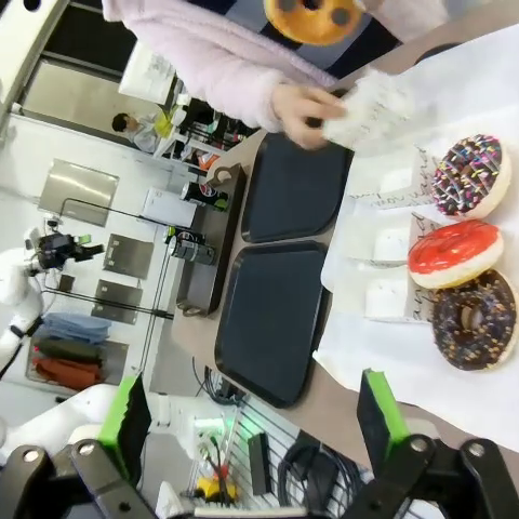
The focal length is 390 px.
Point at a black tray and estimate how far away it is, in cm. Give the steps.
Location: (275, 300)
Edge pixels: (255, 393), (287, 243)
Size in pixels = √((287 - 255)² + (393 - 243)²) = 153 px
Physical size ≈ 25.8 cm
Depth = focal length · physical size / size in pixels = 390 · 25.8 / 153 = 65.8 cm
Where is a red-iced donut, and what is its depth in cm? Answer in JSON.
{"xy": [460, 251], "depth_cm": 27.2}
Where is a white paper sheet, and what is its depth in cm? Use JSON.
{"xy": [495, 87], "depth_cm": 30.9}
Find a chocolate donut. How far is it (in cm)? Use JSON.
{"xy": [476, 316], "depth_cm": 29.2}
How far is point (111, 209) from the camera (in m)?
4.001
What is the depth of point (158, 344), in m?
4.126
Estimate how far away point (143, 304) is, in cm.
407.7
